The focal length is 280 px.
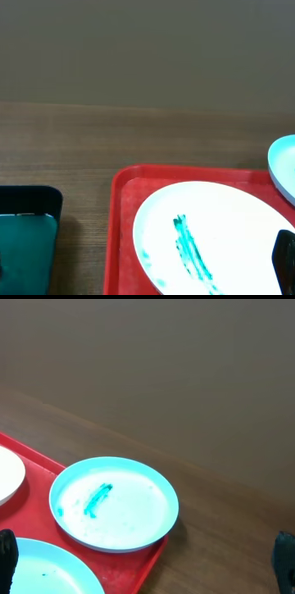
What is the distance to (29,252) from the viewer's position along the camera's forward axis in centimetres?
27.2

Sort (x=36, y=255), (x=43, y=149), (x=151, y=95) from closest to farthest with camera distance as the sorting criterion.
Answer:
(x=36, y=255)
(x=43, y=149)
(x=151, y=95)

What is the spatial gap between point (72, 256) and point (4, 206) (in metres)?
0.10

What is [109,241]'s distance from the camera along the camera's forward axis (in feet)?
0.94

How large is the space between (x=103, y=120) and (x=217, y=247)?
0.34m

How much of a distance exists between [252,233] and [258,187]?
9.9cm

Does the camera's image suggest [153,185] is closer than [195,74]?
Yes

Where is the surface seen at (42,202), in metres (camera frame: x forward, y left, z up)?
(0.304, 0.119, -0.062)

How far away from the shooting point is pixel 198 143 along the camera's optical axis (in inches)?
20.11

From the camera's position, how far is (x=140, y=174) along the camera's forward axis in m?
0.40

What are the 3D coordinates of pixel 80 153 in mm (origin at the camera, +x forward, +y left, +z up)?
(445, 109, -10)

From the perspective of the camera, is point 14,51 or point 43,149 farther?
point 14,51

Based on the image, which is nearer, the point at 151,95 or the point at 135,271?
the point at 135,271

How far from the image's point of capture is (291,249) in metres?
0.09

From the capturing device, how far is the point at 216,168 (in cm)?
41.6

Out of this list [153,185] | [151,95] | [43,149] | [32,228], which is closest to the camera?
[32,228]

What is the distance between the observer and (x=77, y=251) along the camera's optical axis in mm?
286

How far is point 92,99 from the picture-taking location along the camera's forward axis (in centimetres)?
59.9

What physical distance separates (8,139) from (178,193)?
0.31 meters

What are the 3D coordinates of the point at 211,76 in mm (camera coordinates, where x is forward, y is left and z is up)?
(603, -139, 155)

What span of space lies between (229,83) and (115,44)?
0.867 ft

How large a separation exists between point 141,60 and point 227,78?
196 millimetres

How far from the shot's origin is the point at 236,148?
50.9cm
